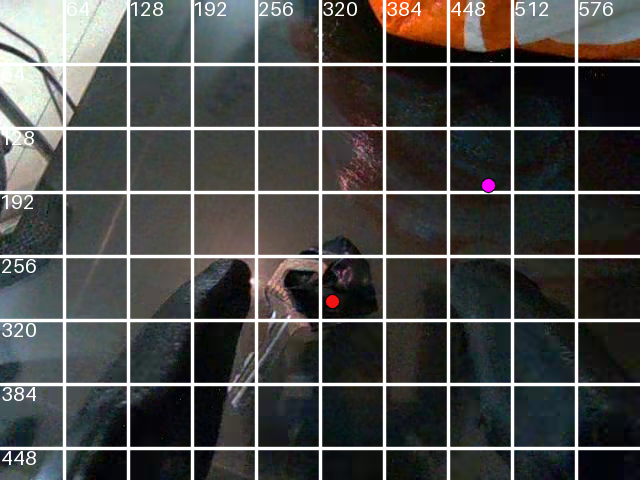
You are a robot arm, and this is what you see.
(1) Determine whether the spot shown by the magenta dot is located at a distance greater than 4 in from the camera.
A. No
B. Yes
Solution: B.
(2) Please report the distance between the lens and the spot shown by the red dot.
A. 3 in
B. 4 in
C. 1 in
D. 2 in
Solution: B.
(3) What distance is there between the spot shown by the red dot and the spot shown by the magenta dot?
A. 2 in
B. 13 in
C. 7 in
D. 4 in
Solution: D.
